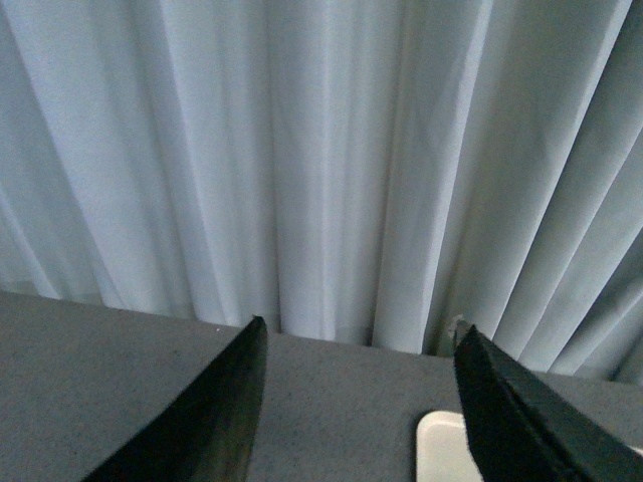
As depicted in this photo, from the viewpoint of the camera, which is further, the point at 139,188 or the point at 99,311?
the point at 99,311

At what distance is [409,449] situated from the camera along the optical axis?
41.1cm

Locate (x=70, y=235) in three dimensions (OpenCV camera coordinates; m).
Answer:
(-0.340, -0.016, 0.541)

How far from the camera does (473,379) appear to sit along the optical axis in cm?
8.5

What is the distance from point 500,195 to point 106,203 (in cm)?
45.6

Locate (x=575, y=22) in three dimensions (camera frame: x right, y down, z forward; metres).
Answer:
(0.201, -0.177, 0.314)

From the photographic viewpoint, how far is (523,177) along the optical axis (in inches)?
14.86

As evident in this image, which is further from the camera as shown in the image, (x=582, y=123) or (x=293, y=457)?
(x=293, y=457)

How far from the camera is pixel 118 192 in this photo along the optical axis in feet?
1.62

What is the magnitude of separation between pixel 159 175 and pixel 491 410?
0.48 metres

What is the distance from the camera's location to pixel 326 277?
19.95 inches

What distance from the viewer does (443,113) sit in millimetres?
357

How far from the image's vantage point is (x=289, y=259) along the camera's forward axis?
0.49 metres

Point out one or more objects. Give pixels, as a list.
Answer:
- plate (441,446)

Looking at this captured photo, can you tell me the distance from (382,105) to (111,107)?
0.974 ft

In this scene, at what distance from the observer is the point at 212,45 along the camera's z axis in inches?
15.58

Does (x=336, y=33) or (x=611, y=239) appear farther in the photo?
(x=611, y=239)

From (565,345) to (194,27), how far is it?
55.1cm
